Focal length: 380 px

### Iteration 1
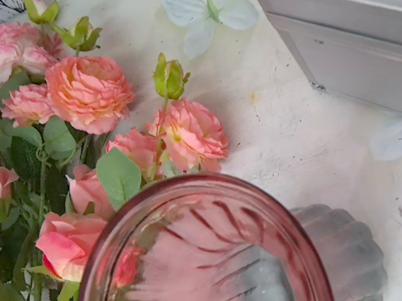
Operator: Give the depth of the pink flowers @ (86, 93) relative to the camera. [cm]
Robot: 37.8
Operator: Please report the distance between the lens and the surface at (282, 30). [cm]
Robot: 25.1
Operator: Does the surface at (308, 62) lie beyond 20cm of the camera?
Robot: yes

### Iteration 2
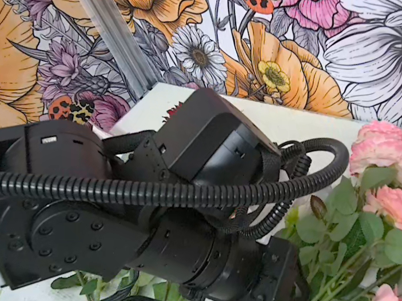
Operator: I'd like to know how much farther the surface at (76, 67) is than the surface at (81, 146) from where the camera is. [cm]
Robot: 55.6
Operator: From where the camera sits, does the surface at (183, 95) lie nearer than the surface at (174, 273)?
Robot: no
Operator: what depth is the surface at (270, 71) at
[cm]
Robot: 64.6

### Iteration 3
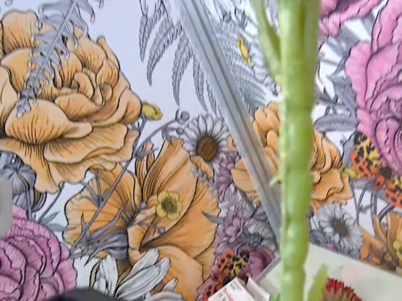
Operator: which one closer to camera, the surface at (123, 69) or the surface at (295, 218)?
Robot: surface at (295, 218)
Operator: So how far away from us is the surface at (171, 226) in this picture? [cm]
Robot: 81.8

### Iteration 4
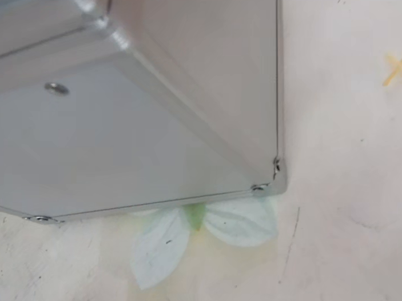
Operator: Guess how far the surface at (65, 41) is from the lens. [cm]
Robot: 9.7
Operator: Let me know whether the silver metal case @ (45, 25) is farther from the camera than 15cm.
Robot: no
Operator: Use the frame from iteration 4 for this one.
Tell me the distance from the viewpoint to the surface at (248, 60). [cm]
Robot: 17.1
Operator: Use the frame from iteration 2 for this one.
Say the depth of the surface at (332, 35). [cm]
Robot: 51.9
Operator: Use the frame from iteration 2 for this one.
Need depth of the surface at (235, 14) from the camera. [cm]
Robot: 61.8
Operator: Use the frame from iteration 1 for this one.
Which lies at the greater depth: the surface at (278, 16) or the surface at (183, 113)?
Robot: surface at (183, 113)
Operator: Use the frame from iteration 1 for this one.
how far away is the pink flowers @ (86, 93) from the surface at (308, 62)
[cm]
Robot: 20.2
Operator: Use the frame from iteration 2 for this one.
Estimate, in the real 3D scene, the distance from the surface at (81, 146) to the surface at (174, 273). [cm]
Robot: 10.0
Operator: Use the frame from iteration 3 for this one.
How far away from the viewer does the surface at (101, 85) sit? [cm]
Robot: 73.1
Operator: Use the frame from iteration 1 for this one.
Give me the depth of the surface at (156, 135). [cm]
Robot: 35.3
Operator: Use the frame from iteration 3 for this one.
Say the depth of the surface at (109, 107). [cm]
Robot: 74.1
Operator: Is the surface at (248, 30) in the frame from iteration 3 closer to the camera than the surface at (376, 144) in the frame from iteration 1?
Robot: no
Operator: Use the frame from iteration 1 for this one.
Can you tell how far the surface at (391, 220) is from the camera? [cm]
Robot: 28.8
